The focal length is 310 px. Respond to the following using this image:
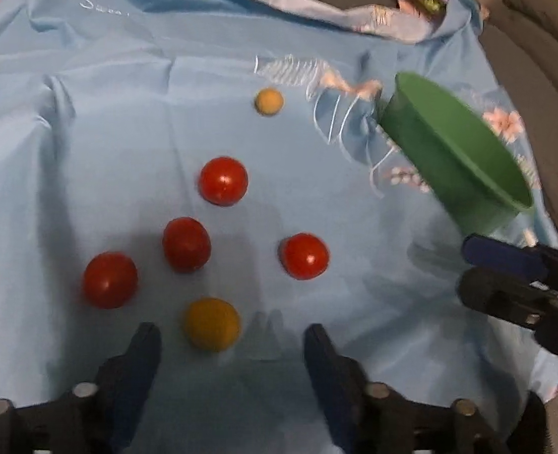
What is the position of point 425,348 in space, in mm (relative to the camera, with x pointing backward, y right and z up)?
(-160, 90, -70)

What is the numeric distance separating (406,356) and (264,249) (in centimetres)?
10.6

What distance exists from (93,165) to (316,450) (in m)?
0.216

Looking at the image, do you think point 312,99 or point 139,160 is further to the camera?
point 312,99

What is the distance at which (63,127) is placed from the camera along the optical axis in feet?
0.606

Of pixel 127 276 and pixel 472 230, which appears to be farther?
pixel 472 230

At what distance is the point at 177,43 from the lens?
30.7 centimetres

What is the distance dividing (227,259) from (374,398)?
12.2cm

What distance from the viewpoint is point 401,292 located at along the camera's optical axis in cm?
20.4

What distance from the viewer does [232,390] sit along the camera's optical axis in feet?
0.431

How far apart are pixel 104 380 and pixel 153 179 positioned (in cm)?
14.8

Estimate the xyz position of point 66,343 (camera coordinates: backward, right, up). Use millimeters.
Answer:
(-111, -98, -53)

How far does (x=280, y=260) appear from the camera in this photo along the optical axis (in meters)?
0.189

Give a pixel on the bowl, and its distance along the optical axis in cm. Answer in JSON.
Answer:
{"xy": [453, 165], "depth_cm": 22.8}

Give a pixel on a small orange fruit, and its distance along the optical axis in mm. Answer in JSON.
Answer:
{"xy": [212, 325], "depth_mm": 132}

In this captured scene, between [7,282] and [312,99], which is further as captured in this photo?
[312,99]

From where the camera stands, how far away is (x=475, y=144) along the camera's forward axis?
358 millimetres

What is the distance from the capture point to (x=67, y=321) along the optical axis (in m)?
0.116

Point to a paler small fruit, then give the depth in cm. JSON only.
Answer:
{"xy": [269, 102], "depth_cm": 27.2}

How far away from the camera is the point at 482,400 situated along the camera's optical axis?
176mm
